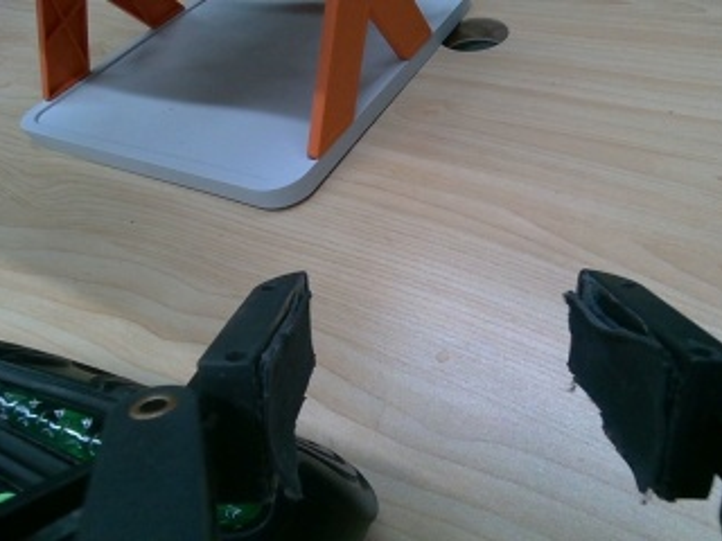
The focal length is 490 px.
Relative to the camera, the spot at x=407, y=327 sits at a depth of 0.20 m.
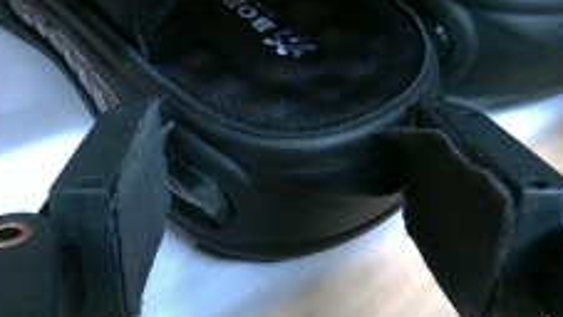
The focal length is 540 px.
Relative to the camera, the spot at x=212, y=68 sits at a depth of 0.10 m.
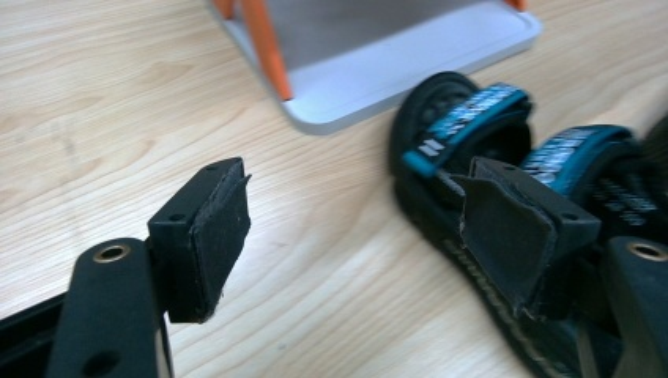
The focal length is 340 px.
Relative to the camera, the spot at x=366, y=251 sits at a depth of 0.19 m.
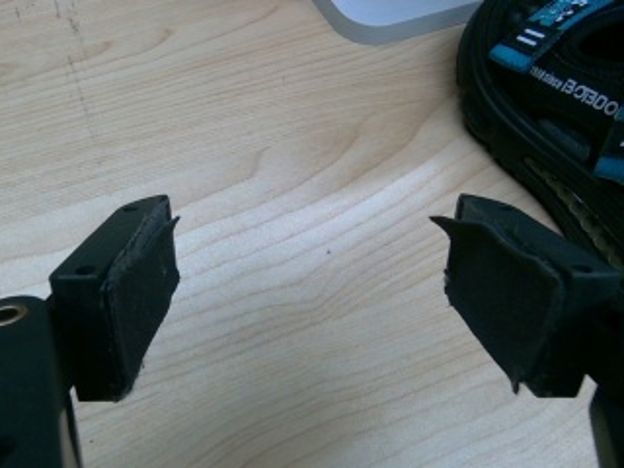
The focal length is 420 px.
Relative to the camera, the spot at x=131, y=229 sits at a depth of 0.08 m.
